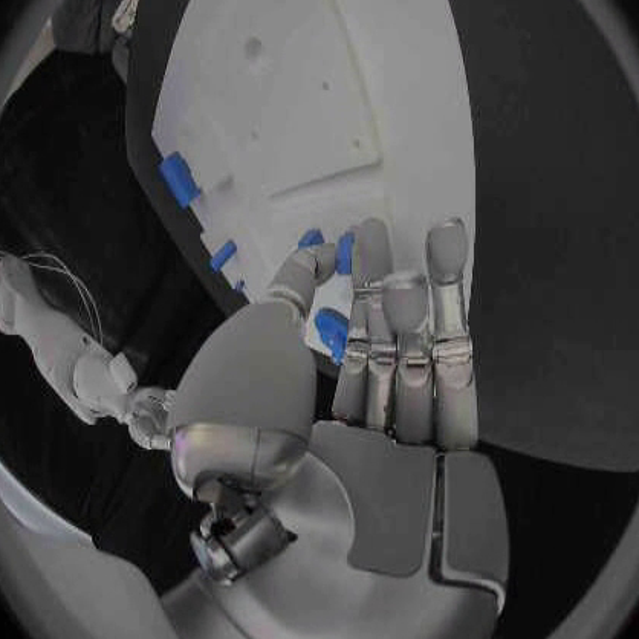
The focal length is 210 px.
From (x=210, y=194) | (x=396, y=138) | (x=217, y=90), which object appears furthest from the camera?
(x=210, y=194)

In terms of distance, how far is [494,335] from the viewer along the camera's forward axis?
0.13 metres

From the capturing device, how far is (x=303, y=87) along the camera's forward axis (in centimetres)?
8.4

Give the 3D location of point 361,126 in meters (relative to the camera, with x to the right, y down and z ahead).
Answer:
(0.021, -0.078, 0.084)

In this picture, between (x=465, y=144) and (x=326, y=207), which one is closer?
(x=465, y=144)

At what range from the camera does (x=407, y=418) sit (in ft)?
0.26

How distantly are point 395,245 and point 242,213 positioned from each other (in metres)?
0.17

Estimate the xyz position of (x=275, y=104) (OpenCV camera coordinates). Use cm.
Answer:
(-2.8, -10.7, 9.9)

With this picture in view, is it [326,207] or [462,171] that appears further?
[326,207]

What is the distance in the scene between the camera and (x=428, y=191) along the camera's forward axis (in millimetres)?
93

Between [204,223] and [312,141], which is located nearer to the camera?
[312,141]

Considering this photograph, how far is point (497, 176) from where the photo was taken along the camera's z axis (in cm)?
6.7

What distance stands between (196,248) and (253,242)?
0.33 m

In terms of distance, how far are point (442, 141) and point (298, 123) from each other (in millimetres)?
82

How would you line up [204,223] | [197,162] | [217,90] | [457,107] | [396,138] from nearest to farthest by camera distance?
[457,107]
[396,138]
[217,90]
[197,162]
[204,223]

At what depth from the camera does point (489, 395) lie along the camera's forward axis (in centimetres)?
17.4

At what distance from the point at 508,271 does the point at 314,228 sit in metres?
0.14

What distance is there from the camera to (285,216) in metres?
0.17

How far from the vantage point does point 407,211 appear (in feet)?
0.35

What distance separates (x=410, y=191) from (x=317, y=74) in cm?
7.3

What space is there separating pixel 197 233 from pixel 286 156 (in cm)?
34.4

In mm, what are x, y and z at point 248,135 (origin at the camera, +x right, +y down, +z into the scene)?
(-56, -113, 127)

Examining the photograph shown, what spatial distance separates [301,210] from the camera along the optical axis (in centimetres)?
15.5
